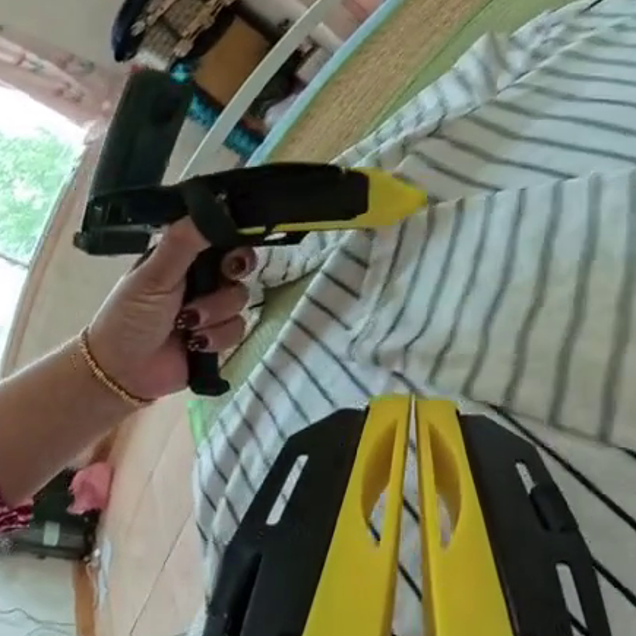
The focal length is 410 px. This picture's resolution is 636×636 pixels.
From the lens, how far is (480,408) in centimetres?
17.4

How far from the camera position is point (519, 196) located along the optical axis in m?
0.21

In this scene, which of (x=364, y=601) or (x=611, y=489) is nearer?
(x=364, y=601)

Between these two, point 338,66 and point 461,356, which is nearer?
point 461,356

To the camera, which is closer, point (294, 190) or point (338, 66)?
point (294, 190)

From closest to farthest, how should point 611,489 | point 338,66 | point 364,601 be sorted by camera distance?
point 364,601
point 611,489
point 338,66

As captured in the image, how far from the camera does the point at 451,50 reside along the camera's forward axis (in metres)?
0.38

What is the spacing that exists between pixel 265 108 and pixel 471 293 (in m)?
1.82

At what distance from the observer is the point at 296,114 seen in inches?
24.99

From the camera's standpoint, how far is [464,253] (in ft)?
0.74

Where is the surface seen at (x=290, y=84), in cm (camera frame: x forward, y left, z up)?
(167.5, 15.9, 101.4)

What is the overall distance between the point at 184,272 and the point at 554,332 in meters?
0.18

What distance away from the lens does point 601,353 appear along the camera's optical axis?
0.14 m

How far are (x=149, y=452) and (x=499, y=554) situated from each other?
239.3 cm

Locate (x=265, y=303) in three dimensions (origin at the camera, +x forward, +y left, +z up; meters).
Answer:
(0.396, 0.051, 0.014)

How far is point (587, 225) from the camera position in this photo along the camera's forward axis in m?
0.17

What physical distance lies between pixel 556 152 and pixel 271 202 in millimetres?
162

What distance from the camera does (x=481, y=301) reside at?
20.1 cm

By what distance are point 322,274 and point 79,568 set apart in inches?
138.75

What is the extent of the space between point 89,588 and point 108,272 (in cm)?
229.2

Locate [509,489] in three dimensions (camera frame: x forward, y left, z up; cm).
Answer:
(7.3, -4.0, -3.5)

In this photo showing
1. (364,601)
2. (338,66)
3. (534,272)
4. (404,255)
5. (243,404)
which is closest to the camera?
(364,601)

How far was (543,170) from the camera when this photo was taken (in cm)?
20.6
